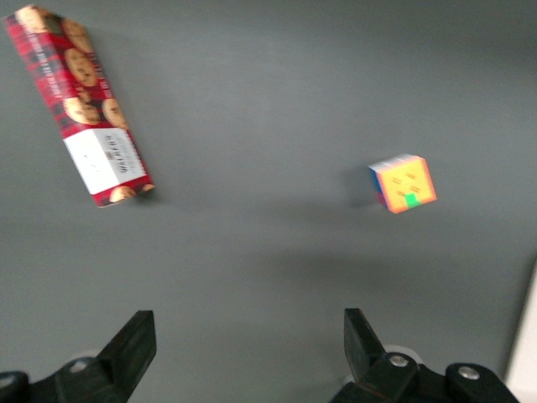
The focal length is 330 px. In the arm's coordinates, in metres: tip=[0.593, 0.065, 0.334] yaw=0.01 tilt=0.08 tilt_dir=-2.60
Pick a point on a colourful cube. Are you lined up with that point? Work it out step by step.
Colourful cube: at (403, 183)
Where the gripper would land: (275, 198)
Gap right in the image ≈ 0.160 m
Gap up in the image ≈ 0.028 m
Image right, in the arm's axes = (cos(yaw), sin(yaw)) = (cos(0.01), sin(0.01)) = (1.000, 0.010)
Image up, in the arm's axes = (-sin(yaw), cos(yaw)) = (-0.010, 1.000)
Move = gap right × image right + gap up × image up = 0.160 × (1.000, 0.010) + 0.028 × (-0.010, 1.000) = (0.160, 0.030) m
New position = tip + move = (0.593, 0.065) + (0.160, 0.030) = (0.753, 0.095) m
Distance to move = √(0.160² + 0.030²) = 0.163 m
Lined up (within 0.02 m)? 0.163 ≥ 0.02, so no
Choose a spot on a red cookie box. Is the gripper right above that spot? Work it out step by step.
Red cookie box: at (84, 109)
Where the gripper would land: (275, 198)
Gap right in the image ≈ -0.209 m
Gap up in the image ≈ 0.119 m
Image right, in the arm's axes = (cos(yaw), sin(yaw)) = (cos(0.01), sin(0.01)) = (1.000, 0.010)
Image up, in the arm's axes = (-sin(yaw), cos(yaw)) = (-0.010, 1.000)
Move = gap right × image right + gap up × image up = -0.209 × (1.000, 0.010) + 0.119 × (-0.010, 1.000) = (-0.210, 0.117) m
New position = tip + move = (0.593, 0.065) + (-0.210, 0.117) = (0.383, 0.182) m
Distance to move = √((-0.210)² + 0.117²) = 0.240 m
Lined up (within 0.02 m)? 0.240 ≥ 0.02, so no
